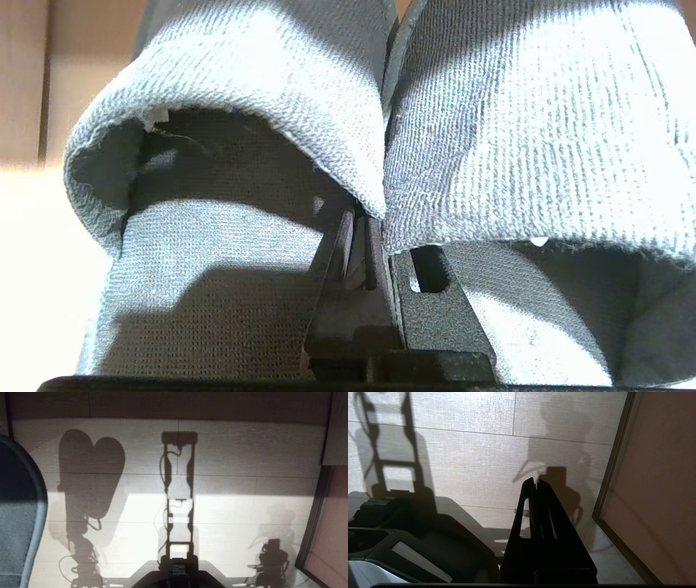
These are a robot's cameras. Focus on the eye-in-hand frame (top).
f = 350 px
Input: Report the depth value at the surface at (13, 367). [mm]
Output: 411 mm
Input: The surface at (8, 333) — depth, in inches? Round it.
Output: 16 in
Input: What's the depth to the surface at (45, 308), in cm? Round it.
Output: 42 cm
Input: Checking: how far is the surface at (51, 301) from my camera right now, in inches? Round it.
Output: 17 in
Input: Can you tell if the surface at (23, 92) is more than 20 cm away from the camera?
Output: Yes
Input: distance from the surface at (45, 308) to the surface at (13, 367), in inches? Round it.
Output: 3 in
